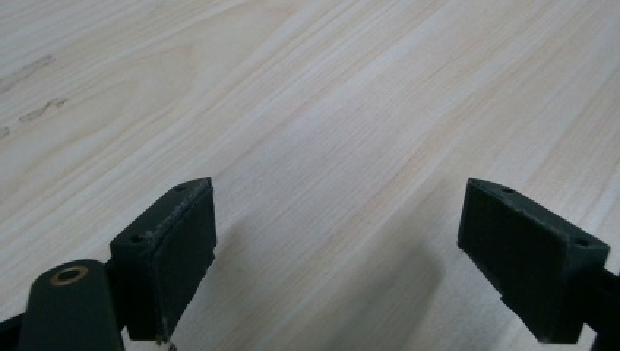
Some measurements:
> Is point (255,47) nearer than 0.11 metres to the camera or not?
No
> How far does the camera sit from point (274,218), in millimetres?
118 millimetres
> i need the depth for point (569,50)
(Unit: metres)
0.155 metres
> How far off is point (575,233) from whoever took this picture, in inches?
2.5 inches
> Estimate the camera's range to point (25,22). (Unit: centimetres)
15.6 centimetres
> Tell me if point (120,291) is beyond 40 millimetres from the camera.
Yes
